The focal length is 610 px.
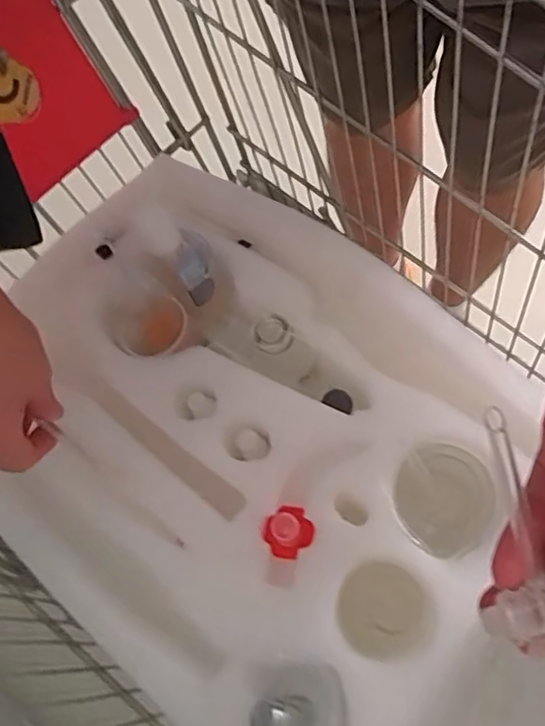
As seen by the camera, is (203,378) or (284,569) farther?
(203,378)

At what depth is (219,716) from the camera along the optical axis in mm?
400

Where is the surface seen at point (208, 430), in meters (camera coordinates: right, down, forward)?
(-0.047, 0.048, 0.473)

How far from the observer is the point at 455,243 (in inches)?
34.79

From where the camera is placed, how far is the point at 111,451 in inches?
18.95

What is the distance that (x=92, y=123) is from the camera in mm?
541

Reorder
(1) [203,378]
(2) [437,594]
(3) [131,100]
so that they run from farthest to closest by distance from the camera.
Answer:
(3) [131,100] → (1) [203,378] → (2) [437,594]

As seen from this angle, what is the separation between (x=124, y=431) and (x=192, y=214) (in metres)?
0.199

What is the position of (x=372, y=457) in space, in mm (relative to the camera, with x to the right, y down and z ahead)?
(73, 66, 449)

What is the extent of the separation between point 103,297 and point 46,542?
195mm

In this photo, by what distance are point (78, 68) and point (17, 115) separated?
67mm

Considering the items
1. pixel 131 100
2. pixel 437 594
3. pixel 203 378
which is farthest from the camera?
pixel 131 100

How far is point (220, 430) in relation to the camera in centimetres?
47.2

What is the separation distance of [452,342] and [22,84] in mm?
398

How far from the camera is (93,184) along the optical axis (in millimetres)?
568

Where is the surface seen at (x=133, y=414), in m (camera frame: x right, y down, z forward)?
(-0.105, 0.037, 0.490)

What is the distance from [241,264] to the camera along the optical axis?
0.537 meters

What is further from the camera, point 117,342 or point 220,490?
point 117,342

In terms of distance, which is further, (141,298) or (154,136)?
(154,136)

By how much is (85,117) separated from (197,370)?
0.248m

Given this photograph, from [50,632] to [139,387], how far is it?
192 mm

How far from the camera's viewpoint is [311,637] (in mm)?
415

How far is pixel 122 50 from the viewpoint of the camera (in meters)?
0.535
